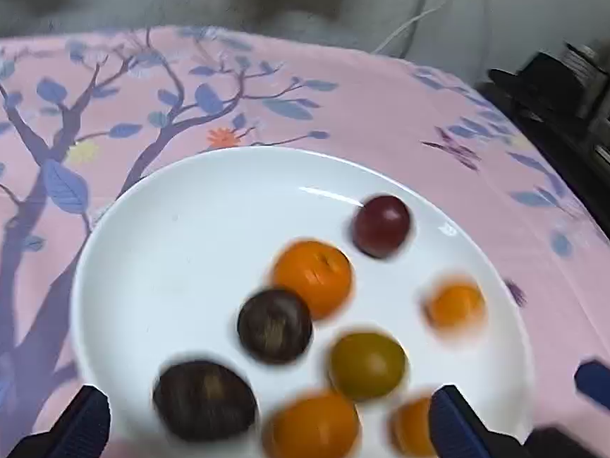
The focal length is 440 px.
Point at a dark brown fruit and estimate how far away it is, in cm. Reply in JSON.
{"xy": [204, 402], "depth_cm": 17.0}
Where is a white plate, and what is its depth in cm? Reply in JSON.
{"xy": [169, 265], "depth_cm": 23.9}
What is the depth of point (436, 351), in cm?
24.8
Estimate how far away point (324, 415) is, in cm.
16.7
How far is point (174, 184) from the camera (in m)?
0.258
